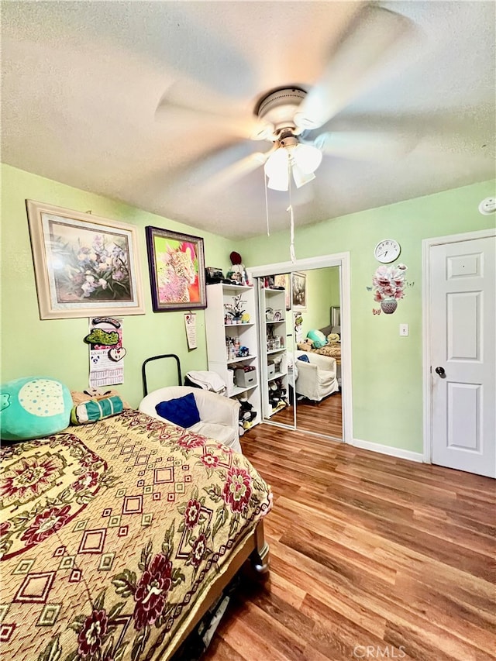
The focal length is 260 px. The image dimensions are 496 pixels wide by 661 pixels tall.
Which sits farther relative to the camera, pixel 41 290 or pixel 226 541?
pixel 41 290

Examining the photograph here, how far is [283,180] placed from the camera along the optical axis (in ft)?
4.87

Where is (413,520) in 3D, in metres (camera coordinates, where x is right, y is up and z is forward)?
(1.11, -1.28, 1.72)

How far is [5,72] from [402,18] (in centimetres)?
144

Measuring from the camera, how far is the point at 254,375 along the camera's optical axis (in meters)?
3.31

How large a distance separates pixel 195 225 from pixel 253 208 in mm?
728

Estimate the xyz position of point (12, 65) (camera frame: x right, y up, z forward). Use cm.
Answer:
(-88, 99, 96)

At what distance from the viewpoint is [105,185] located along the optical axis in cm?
186

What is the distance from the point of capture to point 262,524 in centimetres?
134

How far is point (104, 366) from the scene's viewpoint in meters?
2.04

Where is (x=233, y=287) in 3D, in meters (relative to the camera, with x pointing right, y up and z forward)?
(-0.17, 0.52, 3.06)

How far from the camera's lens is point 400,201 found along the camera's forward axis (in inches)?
90.8

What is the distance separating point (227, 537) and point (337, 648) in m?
0.67

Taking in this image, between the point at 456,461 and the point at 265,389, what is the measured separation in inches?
80.0

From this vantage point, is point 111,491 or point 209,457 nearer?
point 111,491

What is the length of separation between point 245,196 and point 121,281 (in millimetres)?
1248

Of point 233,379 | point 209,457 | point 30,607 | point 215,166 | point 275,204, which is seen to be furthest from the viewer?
point 233,379

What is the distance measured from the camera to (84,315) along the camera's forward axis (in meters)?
1.92

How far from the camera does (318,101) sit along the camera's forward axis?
1097 mm

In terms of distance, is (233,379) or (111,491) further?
(233,379)

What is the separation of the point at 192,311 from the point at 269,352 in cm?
120

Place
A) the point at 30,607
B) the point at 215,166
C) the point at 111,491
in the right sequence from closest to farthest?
the point at 30,607 → the point at 111,491 → the point at 215,166

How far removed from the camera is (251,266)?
329 cm
